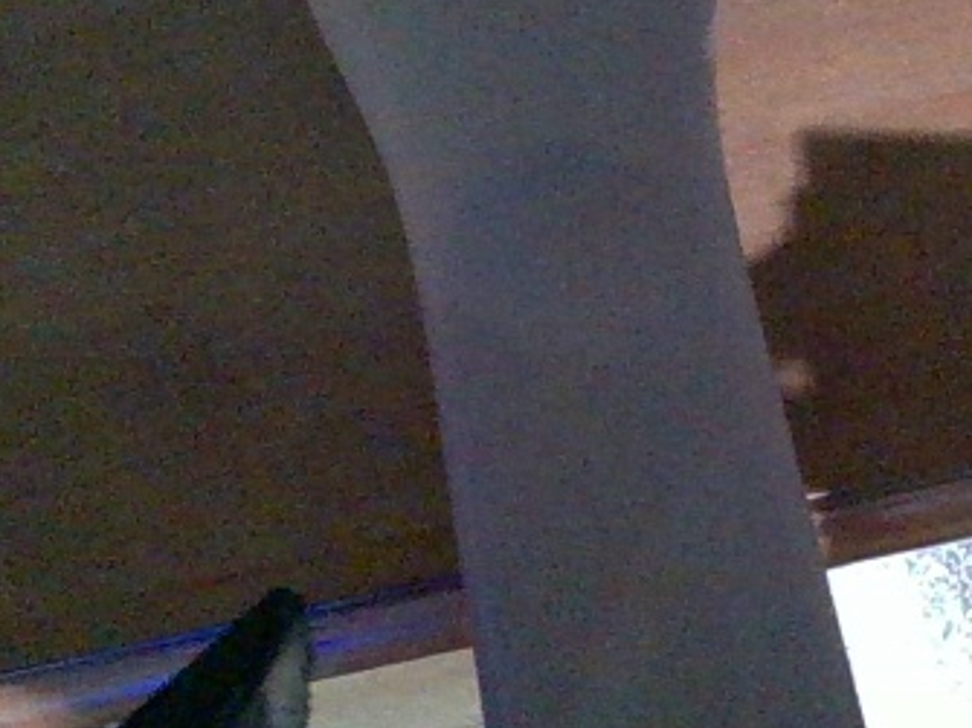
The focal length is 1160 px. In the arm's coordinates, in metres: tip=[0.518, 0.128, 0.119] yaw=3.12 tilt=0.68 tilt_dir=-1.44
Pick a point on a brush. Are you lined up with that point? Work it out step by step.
Brush: pixel (587, 393)
Where the gripper would land if it went straight down: (676, 635)
Offset right in the image ≈ -0.006 m
Offset up in the image ≈ 0.020 m
Image right, in the arm's axes = (cos(yaw), sin(yaw)) = (cos(3.12), sin(3.12)) = (-1.000, 0.022)
Image up, in the arm's axes = (-sin(yaw), cos(yaw)) = (-0.022, -1.000)
Move = offset right · image right + offset up · image up = -0.006 · (-1.000, 0.022) + 0.020 · (-0.022, -1.000) = (0.006, -0.020) m
Goal = tip + move = (0.518, 0.128) + (0.006, -0.020) = (0.524, 0.108) m
Length of the move = √(0.006² + (-0.020)²) = 0.021 m
Lined up (within 0.02 m)? 0.021 ≥ 0.02, so no
